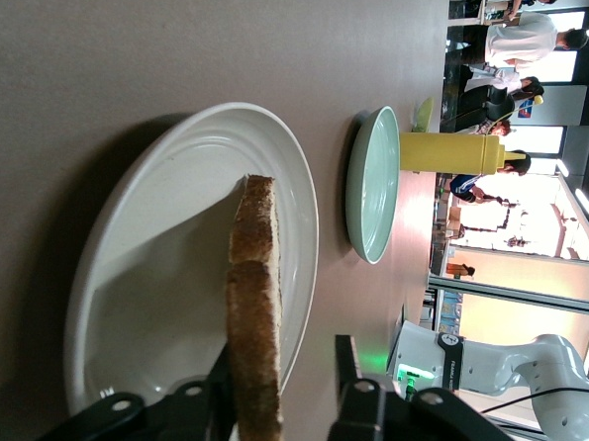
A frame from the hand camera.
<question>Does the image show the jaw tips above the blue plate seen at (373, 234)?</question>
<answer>No.</answer>
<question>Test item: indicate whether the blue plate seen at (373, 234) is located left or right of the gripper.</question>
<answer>Right.</answer>
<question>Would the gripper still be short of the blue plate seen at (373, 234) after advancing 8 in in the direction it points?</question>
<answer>Yes.</answer>
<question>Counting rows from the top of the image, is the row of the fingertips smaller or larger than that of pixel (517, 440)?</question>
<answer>Smaller.</answer>
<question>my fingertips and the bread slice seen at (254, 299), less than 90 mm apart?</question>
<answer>Yes.</answer>
